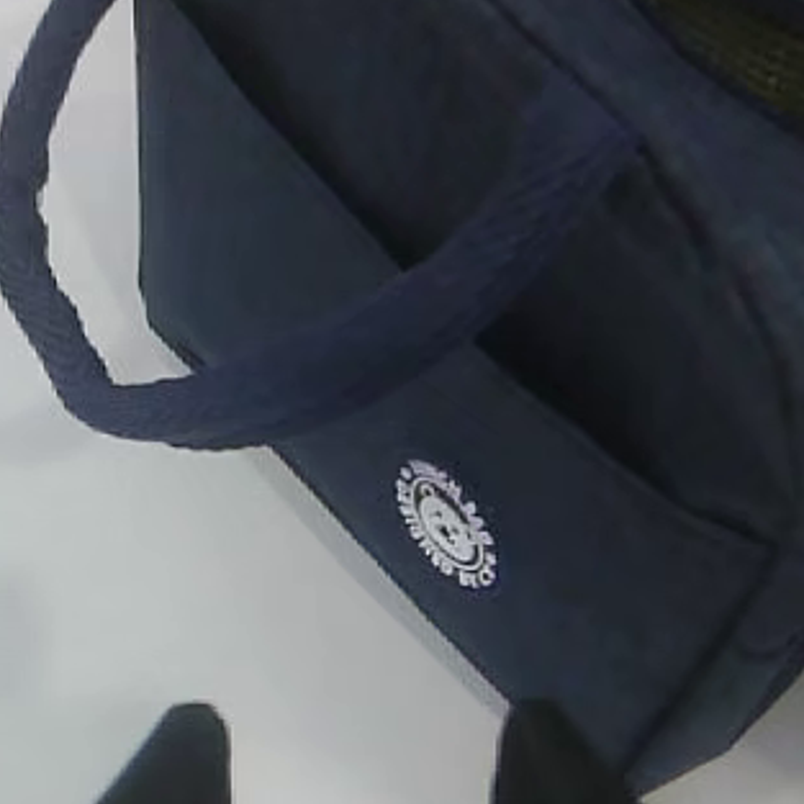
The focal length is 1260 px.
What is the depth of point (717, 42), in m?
0.214
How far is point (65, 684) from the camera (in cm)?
33.7
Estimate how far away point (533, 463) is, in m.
0.243
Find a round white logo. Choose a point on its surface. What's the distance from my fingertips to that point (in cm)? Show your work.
Where the fingertips would meet: pixel (358, 793), depth ≈ 12.0 cm
Round white logo: pixel (448, 527), depth ≈ 28.3 cm
Forward = object depth − fingertip depth = 28.3 − 12.0 = 16.3 cm
Right of the fingertips ≈ 2.3 cm
Down from the fingertips ≈ -1.7 cm
Total distance = √(forward² + right² + down²) = √(16.3² + 2.3² + (-1.7)²) = 16.5 cm
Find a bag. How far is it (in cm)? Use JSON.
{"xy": [589, 217], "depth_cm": 19.5}
